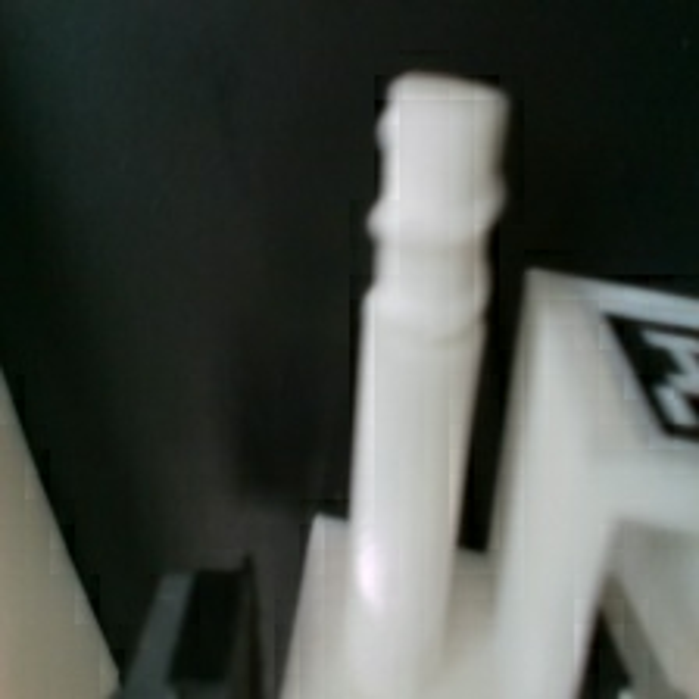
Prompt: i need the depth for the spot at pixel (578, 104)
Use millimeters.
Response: About 71 millimeters

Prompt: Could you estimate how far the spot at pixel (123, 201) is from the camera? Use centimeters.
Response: About 8.2 centimeters

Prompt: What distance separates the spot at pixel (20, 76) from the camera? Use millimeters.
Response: About 79 millimeters

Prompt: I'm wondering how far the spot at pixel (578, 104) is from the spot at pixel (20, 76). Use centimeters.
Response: About 8.6 centimeters

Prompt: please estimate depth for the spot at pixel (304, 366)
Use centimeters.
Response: About 8.5 centimeters

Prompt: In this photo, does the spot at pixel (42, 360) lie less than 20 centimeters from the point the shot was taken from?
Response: Yep

